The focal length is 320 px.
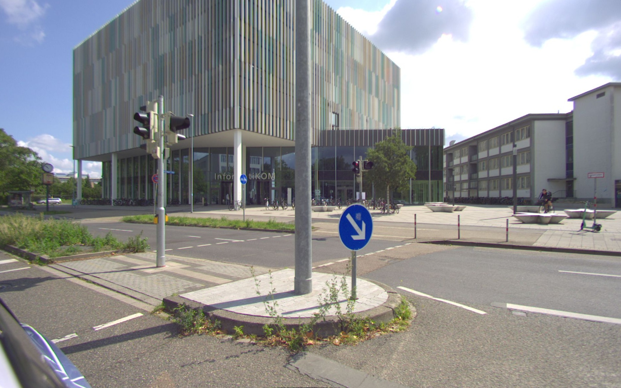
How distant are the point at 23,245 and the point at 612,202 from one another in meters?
47.3

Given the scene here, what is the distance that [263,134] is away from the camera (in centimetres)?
3536

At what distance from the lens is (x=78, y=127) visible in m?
58.3

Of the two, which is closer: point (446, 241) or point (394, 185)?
point (446, 241)

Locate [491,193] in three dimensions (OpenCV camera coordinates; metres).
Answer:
(29.55, 0.11, 51.42)

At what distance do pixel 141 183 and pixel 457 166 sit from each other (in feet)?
192

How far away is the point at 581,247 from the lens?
10093mm

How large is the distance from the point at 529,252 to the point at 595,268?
2517 millimetres

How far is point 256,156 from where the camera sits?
164 feet

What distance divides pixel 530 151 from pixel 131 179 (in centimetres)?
6016

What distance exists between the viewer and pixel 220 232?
16186 mm

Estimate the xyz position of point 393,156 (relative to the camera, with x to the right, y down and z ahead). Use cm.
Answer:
(653, -268, 2408)

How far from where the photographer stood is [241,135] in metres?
33.8

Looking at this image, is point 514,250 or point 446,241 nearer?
point 514,250

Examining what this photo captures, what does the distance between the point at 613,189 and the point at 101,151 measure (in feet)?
224

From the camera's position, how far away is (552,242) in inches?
450

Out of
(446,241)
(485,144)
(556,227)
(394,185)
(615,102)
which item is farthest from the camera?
(485,144)

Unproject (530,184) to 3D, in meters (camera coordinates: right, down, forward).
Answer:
(28.78, -1.03, 41.30)

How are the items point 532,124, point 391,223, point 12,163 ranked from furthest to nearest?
point 12,163 → point 532,124 → point 391,223

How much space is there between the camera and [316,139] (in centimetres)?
4353

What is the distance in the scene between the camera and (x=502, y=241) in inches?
467

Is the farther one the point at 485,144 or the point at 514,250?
the point at 485,144

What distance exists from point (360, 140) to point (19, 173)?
7615 centimetres
